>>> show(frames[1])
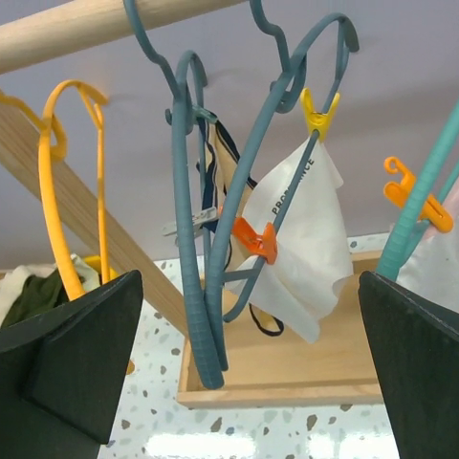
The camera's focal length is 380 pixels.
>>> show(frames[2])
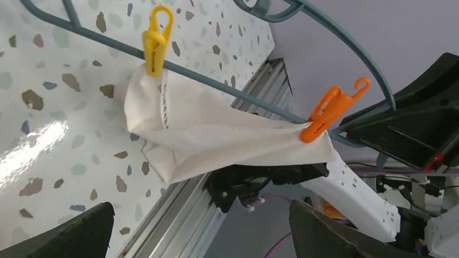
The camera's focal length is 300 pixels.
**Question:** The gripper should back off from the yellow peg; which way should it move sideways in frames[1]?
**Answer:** left

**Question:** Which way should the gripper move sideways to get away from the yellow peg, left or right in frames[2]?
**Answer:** right

